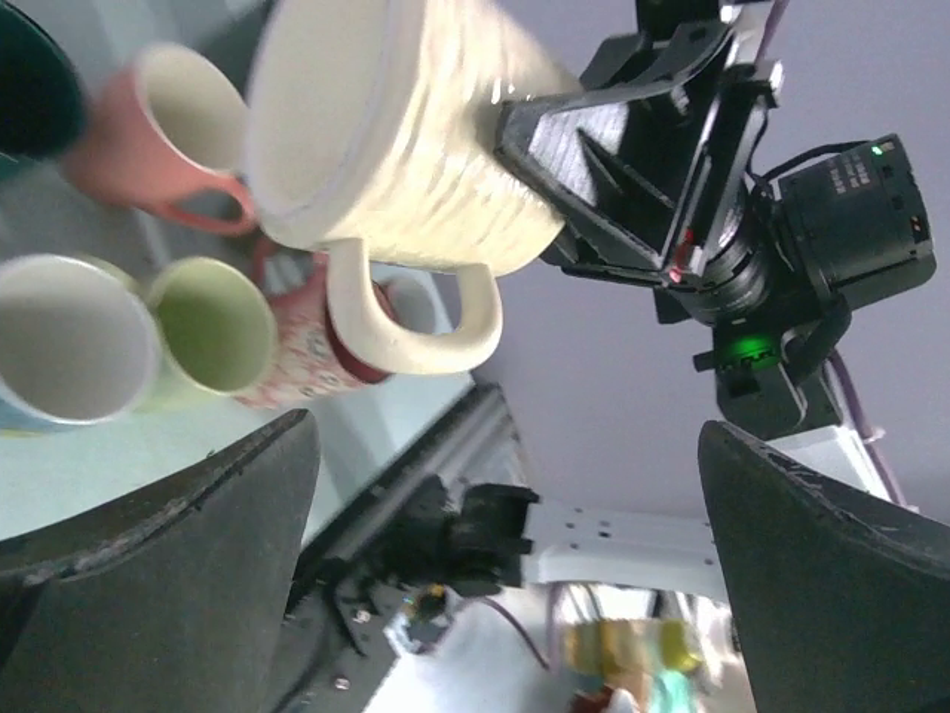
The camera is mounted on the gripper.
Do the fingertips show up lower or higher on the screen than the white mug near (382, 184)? lower
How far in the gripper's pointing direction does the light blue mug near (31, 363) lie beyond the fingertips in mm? 133
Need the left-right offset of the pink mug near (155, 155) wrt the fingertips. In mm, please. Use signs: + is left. 214
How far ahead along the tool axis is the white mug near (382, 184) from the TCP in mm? 66
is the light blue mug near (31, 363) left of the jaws yes
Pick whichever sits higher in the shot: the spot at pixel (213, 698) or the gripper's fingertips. the gripper's fingertips
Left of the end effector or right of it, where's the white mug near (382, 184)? left
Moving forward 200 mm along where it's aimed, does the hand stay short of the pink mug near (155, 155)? yes
